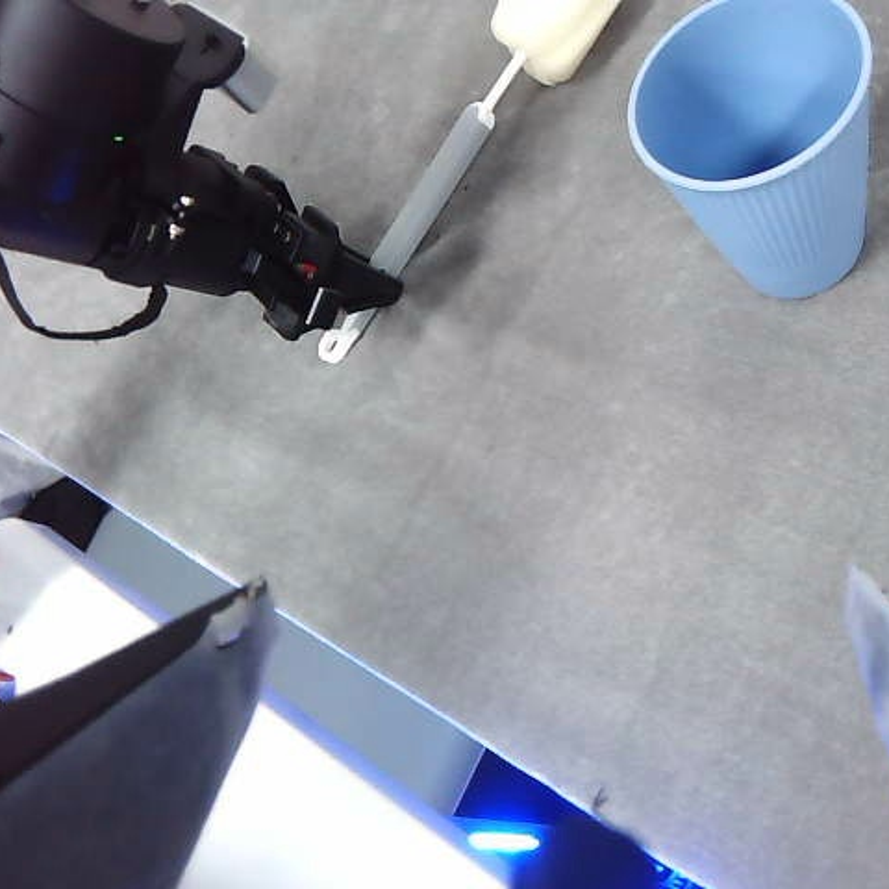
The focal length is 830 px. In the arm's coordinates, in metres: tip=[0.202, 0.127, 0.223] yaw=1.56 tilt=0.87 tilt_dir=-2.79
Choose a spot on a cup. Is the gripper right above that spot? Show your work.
Cup: pixel (751, 102)
Spot straight below the gripper: (784, 731)
Gap right in the image: about 0.022 m, ignoring height (the point only appears left of the landing spot because of the viewpoint)
Gap up in the image: about 0.231 m
Image right, in the arm's axes = (cos(yaw), sin(yaw)) = (cos(1.56), sin(1.56)) = (0.011, 1.000)
Image up, in the arm's axes = (-sin(yaw), cos(yaw)) = (-1.000, 0.011)
Move = gap right * image right + gap up * image up = 0.022 * (0.011, 1.000) + 0.231 * (-1.000, 0.011) = (-0.231, 0.025) m
Goal = tip + move = (0.202, 0.127) + (-0.231, 0.025) = (-0.029, 0.152) m
Distance to move = sqrt((-0.231)^2 + 0.025^2) = 0.232 m
Lined up (within 0.02 m)? 0.232 >= 0.02, so no
